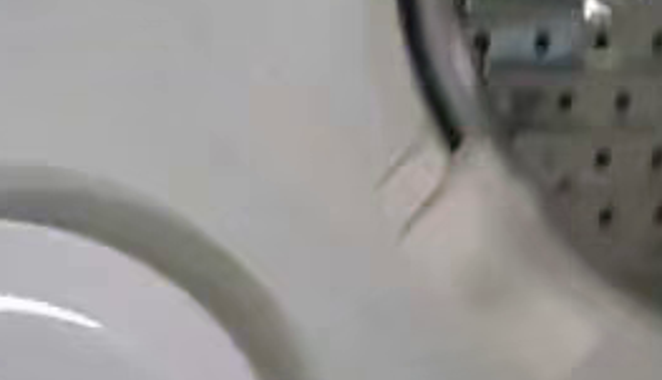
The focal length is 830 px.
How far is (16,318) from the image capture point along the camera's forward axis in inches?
17.74

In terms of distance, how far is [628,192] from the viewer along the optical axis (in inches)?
13.03

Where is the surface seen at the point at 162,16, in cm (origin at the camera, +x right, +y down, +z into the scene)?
(-8.6, -8.9, 45.2)

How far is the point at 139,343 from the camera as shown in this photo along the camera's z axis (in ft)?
1.486

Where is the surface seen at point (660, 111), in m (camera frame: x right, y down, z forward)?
(0.135, -0.032, 0.328)

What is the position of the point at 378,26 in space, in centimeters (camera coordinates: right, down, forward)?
(2.8, -8.8, 46.1)

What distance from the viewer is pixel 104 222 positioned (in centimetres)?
45.8

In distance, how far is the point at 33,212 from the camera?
455mm

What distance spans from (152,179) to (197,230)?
36 millimetres

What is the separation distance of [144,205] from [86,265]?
0.148ft

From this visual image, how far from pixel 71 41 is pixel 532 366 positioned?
315 millimetres

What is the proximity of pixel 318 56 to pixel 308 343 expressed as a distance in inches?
6.32

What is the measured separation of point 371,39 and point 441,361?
18.9cm

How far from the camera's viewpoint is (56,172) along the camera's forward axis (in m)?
0.454

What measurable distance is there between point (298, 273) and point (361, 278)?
3.6 centimetres

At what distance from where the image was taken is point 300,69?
460 millimetres

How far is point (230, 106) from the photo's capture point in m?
0.458

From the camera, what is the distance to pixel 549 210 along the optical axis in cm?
27.0
